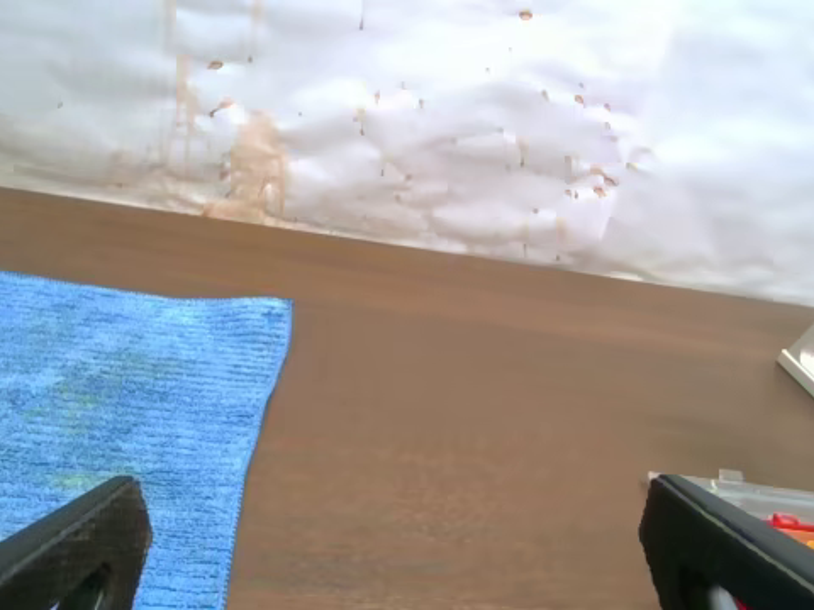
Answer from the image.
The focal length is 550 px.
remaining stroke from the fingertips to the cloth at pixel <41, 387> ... 8 in
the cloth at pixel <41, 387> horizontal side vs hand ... Left
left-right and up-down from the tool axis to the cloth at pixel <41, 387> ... 9 in left and 5 in down
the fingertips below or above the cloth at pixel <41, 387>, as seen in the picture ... Below
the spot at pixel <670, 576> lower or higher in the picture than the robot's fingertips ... Lower
